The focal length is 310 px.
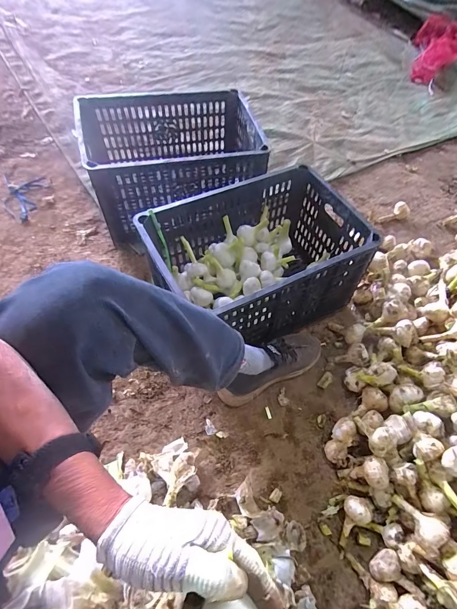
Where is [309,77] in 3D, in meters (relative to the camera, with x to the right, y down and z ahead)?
(0.362, -0.968, 1.514)

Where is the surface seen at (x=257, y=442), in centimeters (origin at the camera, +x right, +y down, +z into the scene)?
(6.5, 29.9, 63.5)

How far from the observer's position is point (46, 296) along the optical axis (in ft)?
1.08

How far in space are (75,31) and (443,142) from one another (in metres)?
1.60

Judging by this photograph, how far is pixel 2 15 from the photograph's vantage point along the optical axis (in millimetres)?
1587

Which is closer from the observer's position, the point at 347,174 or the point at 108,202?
the point at 108,202

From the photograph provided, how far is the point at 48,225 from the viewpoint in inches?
37.80

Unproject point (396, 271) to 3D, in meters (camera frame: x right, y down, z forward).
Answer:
(0.469, -0.083, 0.865)

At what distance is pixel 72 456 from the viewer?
0.856 feet

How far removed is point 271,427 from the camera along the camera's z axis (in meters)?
0.65

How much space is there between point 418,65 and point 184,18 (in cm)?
105.8

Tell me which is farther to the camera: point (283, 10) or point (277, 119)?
point (283, 10)

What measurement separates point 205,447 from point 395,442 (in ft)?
1.21

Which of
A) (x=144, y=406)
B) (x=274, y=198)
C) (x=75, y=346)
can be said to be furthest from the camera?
(x=274, y=198)

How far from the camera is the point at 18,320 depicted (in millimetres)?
333

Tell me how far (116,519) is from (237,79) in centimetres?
158.0

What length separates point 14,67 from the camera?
4.536 feet

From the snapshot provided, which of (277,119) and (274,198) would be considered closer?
(274,198)

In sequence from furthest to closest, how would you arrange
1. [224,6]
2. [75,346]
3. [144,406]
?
1. [224,6]
2. [144,406]
3. [75,346]

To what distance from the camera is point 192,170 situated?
0.82 m

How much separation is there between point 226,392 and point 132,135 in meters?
0.79

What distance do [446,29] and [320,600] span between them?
2184 mm

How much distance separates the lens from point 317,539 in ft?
1.72
